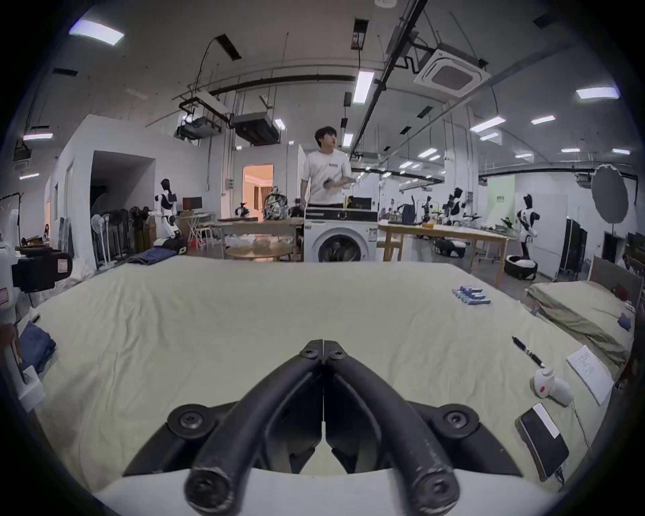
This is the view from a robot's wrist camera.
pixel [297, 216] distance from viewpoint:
284.9 cm.
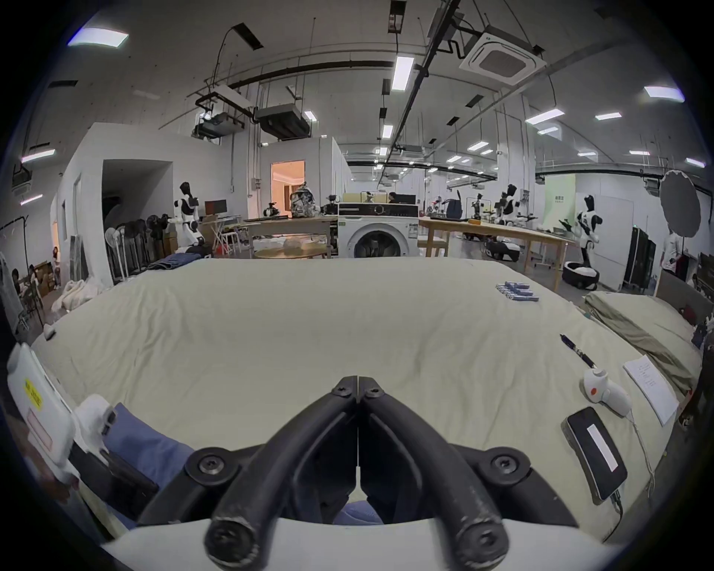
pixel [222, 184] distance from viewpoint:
499.3 cm.
